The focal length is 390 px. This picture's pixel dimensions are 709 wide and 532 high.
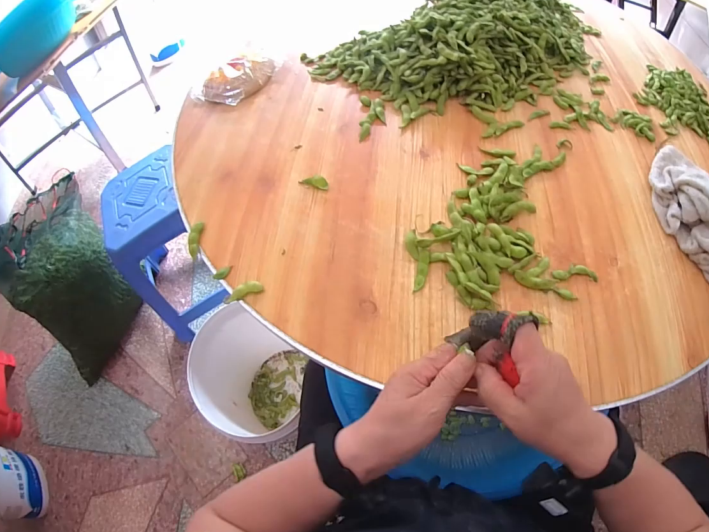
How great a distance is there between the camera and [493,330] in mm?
276

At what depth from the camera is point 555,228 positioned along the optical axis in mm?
425

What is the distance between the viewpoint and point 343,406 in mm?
484

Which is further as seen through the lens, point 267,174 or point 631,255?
point 267,174

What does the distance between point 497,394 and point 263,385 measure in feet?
3.16

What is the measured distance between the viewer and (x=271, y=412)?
108.4 centimetres

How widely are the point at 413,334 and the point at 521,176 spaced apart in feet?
0.81

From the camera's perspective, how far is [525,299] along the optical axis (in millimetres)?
391

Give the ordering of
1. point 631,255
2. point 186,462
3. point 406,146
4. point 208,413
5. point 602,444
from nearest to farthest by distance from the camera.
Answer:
point 602,444 → point 631,255 → point 406,146 → point 208,413 → point 186,462

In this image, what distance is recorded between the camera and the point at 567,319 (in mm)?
373

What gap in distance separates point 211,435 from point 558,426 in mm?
1128

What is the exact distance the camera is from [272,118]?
0.56 meters

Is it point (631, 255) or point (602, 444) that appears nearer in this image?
point (602, 444)

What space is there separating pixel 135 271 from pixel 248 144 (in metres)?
0.80

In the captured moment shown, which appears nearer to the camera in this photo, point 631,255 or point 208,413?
point 631,255

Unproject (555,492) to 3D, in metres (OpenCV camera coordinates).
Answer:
(0.156, 0.189, 0.251)

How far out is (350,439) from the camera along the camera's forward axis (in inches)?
11.31

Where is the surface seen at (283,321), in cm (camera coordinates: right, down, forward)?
(-7.7, 5.7, 40.9)

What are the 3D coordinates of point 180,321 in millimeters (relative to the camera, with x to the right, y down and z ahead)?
(-563, 168, 1158)

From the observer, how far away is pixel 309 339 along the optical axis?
396 millimetres

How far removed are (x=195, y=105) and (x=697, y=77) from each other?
1093mm

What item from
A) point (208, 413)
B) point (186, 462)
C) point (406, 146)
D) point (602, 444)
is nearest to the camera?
point (602, 444)

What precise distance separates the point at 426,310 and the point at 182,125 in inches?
19.76
